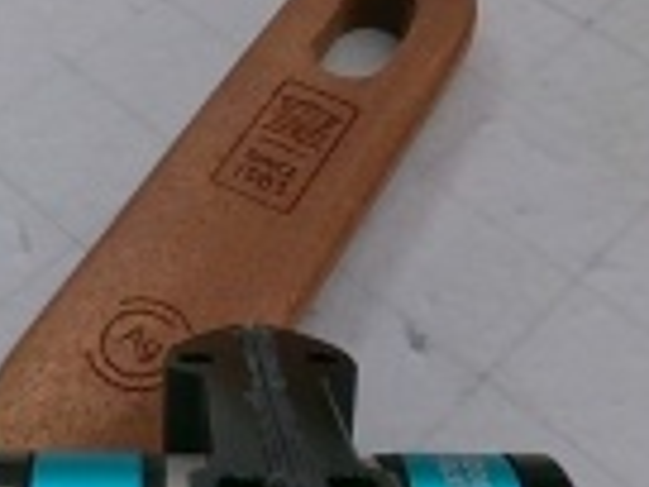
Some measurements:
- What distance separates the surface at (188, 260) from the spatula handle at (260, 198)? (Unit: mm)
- roughly 17 mm
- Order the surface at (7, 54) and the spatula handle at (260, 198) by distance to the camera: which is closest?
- The spatula handle at (260, 198) is closer.
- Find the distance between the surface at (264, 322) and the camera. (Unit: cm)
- It's roughly 10.6 cm from the lens.
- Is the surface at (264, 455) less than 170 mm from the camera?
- yes
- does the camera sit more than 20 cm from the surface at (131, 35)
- no
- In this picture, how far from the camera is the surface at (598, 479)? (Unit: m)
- The camera is 0.119 m from the surface at (598, 479).
